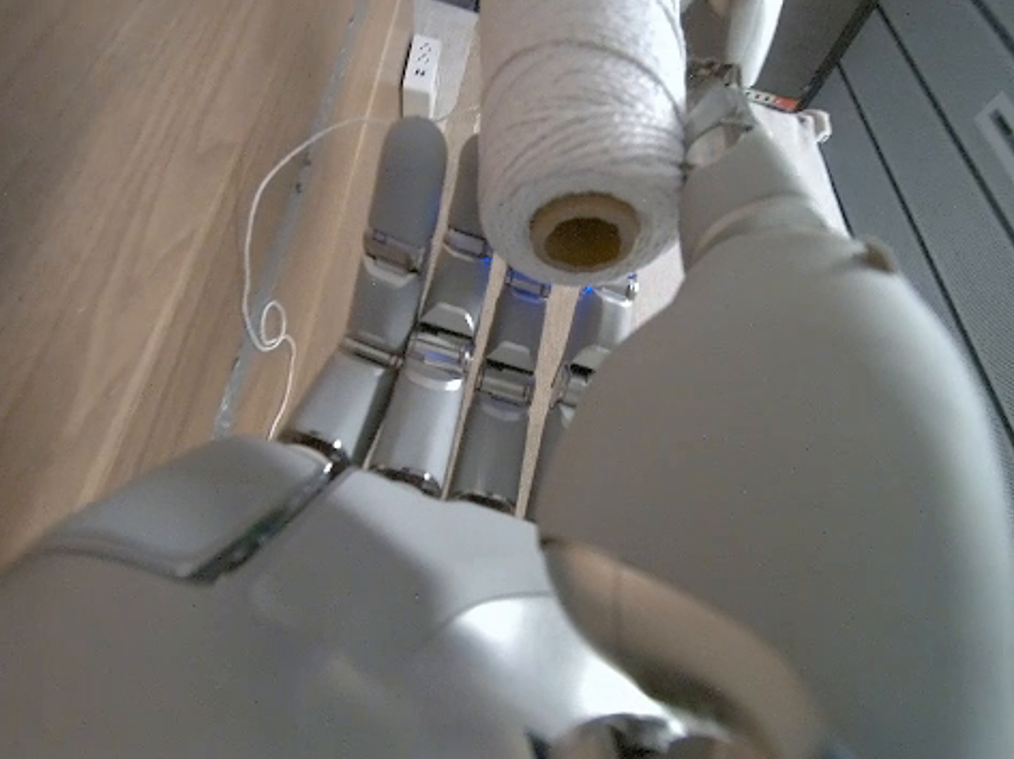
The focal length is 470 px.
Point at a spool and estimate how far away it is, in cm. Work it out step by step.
Pixel: (577, 106)
Edge pixels: (479, 137), (684, 137)
Size in the image = 684 − 479 = 205 px
Real size ≈ 4.3 cm
Depth = focal length × real size ÷ size in the image = 470 × 4.3 ÷ 205 = 9.9 cm
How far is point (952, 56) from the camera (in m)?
1.301
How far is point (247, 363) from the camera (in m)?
0.300
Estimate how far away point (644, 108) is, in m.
0.094
